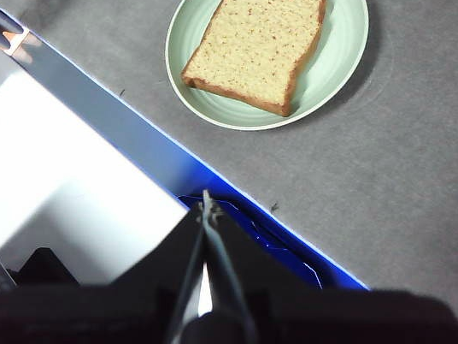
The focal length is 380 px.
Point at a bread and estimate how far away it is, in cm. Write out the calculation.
Pixel: (261, 35)
Edges: (211, 18), (310, 56)
Size in pixels = sqrt((310 - 211)**2 + (56 - 18)**2) = 106 px
True size ~ 10.9 cm
Distance from the camera = focal length * true size / size in pixels = 380 * 10.9 / 106 = 39.1 cm
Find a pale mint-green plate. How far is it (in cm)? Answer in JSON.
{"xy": [331, 66], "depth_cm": 36.5}
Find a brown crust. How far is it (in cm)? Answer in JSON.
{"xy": [193, 82], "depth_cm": 38.4}
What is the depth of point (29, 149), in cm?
45.8
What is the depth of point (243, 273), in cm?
8.5
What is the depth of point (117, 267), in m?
0.38
